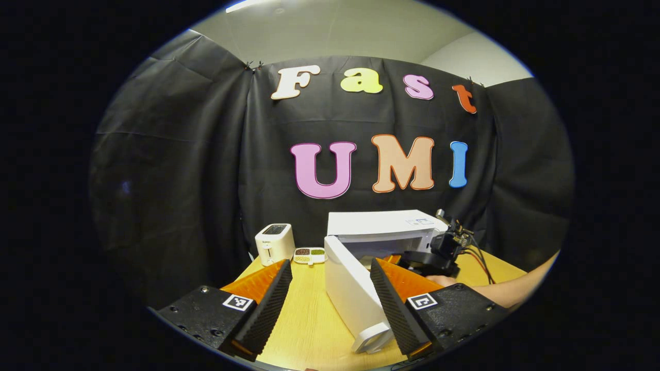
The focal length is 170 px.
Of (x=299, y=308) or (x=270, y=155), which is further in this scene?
(x=270, y=155)

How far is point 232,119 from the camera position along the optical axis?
0.711m

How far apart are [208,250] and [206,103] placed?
0.788 m

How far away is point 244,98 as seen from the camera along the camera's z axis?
0.745 meters

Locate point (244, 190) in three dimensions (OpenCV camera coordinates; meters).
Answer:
(-0.447, 0.008, 0.786)

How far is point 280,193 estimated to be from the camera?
0.815 metres

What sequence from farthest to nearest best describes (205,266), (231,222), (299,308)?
(231,222), (205,266), (299,308)

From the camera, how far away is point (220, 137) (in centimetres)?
65.0

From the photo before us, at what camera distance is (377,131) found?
2.531ft

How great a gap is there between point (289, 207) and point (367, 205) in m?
0.398

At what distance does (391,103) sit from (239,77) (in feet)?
3.091

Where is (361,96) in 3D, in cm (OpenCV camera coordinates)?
(17.2, -57.5, 75.3)

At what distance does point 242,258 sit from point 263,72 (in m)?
1.296

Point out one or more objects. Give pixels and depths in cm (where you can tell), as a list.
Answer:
- white microwave [381,224]: 51.3 cm
- small divided dish [310,255]: 69.6 cm
- table [310,320]
- white toaster [274,242]: 57.5 cm
- forearm [515,289]

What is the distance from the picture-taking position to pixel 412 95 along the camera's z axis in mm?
735

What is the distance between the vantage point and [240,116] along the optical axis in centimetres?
74.6

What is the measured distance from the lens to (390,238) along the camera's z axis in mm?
439

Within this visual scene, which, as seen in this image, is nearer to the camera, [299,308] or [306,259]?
[299,308]
